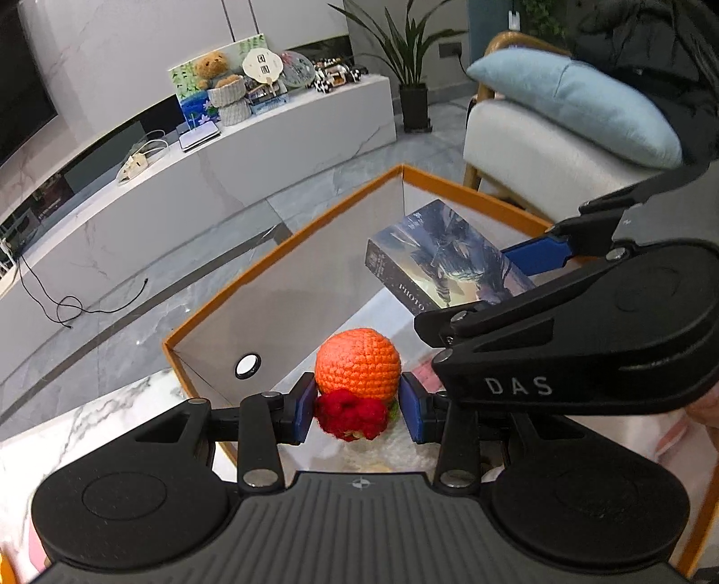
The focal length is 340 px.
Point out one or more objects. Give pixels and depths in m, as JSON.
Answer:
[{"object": "tabletop", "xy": [90, 418], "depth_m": 0.268}, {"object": "crocheted toy", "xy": [357, 364], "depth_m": 0.146}]

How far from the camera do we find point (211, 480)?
0.053 meters

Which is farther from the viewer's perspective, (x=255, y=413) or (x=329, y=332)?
(x=329, y=332)

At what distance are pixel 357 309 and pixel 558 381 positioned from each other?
0.243 metres

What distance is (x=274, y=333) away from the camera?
0.774 ft

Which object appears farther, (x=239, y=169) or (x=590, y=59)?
(x=239, y=169)

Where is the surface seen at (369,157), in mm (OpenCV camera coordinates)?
(33, -588, 1295)

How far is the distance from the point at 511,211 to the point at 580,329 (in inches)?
6.46

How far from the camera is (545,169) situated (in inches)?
20.33

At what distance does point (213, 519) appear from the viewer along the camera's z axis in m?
0.042

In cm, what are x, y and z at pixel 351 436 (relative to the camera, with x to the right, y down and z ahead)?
(-0.5, 6.4, 14.8)

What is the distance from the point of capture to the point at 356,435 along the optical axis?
14.3 centimetres

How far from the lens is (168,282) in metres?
1.014

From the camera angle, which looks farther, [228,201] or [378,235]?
[228,201]

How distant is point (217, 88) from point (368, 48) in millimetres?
740

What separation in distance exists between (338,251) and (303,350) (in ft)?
0.287

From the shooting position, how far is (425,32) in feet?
4.117

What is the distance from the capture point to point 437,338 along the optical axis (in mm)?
155
